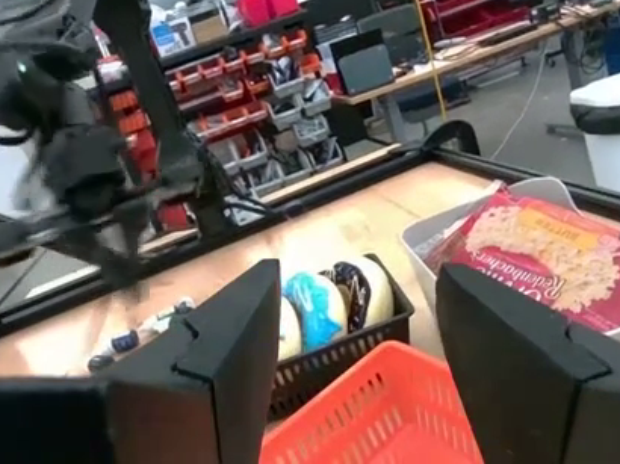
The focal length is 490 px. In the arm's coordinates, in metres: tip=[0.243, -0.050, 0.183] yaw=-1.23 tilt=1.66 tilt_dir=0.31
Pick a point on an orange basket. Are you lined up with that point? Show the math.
Orange basket: pixel (386, 417)
Where the gripper would land if lowered straight down: below the image
Error right in the image ~ -0.018 m
Error up in the image ~ 0.146 m
Image right, in the arm's axes = (cos(yaw), sin(yaw)) = (cos(-1.23), sin(-1.23)) = (0.334, -0.942)
Image up, in the arm's axes = (-sin(yaw), cos(yaw)) = (0.942, 0.334)
Move = error right * image right + error up * image up = -0.018 * (0.334, -0.942) + 0.146 * (0.942, 0.334) = (0.132, 0.066) m
Goal = tip + move = (0.243, -0.050) + (0.132, 0.066) = (0.375, 0.016) m
Length of the move = sqrt(0.132**2 + 0.066**2) = 0.148 m
Lined up (within 0.02 m)? 0.148 >= 0.02, so no
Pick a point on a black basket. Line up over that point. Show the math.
Black basket: pixel (309, 371)
Where the gripper would land if lowered straight down: below the image
Error right in the image ~ -0.061 m
Error up in the image ~ 0.187 m
Image right, in the arm's axes = (cos(yaw), sin(yaw)) = (cos(-1.23), sin(-1.23)) = (0.334, -0.942)
Image up, in the arm's axes = (-sin(yaw), cos(yaw)) = (0.942, 0.334)
Move = error right * image right + error up * image up = -0.061 * (0.334, -0.942) + 0.187 * (0.942, 0.334) = (0.156, 0.120) m
Goal = tip + move = (0.243, -0.050) + (0.156, 0.120) = (0.399, 0.070) m
Length of the move = sqrt(0.156**2 + 0.120**2) = 0.197 m
Lined up to begin with (within 0.02 m)? 0.197 >= 0.02, so no
